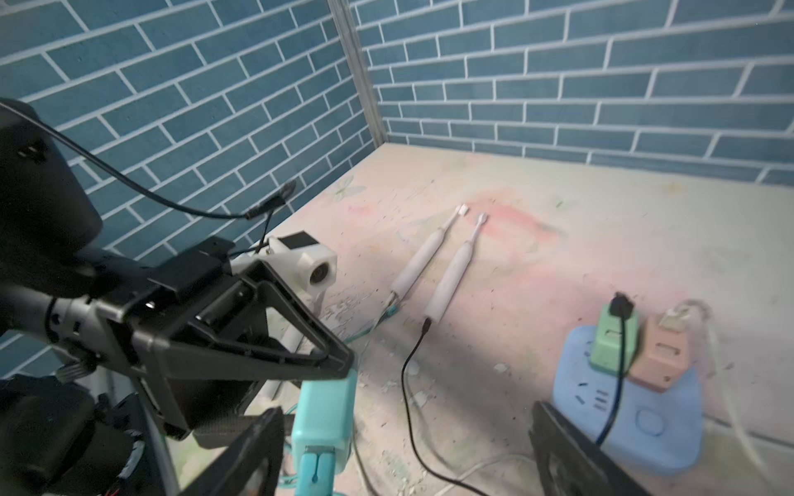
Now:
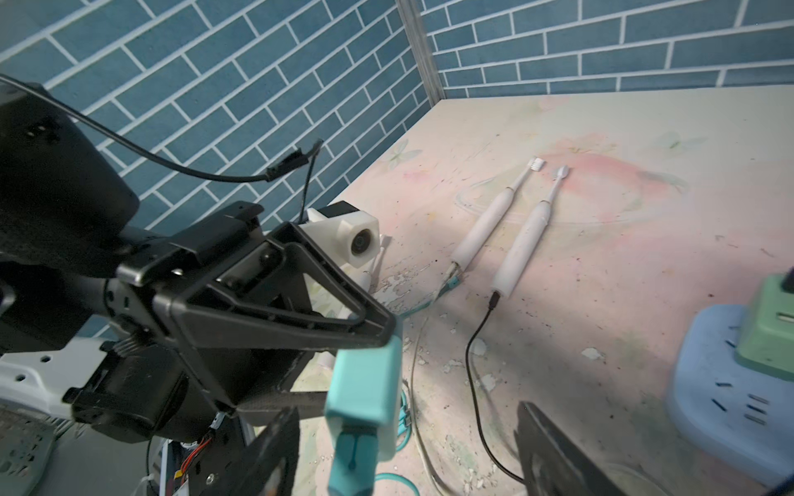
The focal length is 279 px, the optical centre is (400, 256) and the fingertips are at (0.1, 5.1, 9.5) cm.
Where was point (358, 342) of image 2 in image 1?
[322, 375]
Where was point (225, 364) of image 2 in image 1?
[188, 391]
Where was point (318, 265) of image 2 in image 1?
[287, 303]
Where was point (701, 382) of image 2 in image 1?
[570, 384]
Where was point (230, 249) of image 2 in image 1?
[205, 286]
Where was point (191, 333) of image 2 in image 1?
[168, 366]
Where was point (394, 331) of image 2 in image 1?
[352, 364]
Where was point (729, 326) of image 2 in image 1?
[587, 341]
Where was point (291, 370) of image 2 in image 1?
[247, 395]
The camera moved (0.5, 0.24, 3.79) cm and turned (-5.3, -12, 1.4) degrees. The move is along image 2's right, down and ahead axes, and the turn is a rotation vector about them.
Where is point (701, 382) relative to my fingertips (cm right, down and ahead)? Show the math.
Same point in image 1: (570, 384)
Lens distortion: small
Without the rotation = (570, 384) rotated by (5.3, 12, -1.4) degrees = (657, 367)
Parallax in x = 657 − 701 = -44 px
Pixels from centre = 657 − 400 = 257 px
Depth = (focal length × move right − pixels from centre × move ahead) ÷ parallax = (279 × 0.5 − 257 × 3.79) ÷ (-44) = (139.5 − 974.03) ÷ (-44) = -834.53 ÷ (-44) = 19.0 cm
Right of the camera ≈ 20.5 cm
Down from the camera ≈ 8.0 cm
From the fingertips = (right, down, depth) − fingertips = (20.5, 8.0, 19.0) − (0.1, 5.1, 9.5) = (20.4, 2.9, 9.5) cm
Is that point where the fingertips would close? no
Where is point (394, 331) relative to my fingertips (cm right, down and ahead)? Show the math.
Same point in image 1: (352, 364)
Lens distortion: small, but non-square pixels can throw off triangulation
Depth by eye ≈ 12.6 cm
Right of the camera ≈ -0.3 cm
Down from the camera ≈ 3.1 cm
From the fingertips = (right, down, depth) − fingertips = (-0.3, 3.1, 12.6) − (0.1, 5.1, 9.5) = (-0.4, -2.0, 3.1) cm
Is that point where the fingertips would close? no
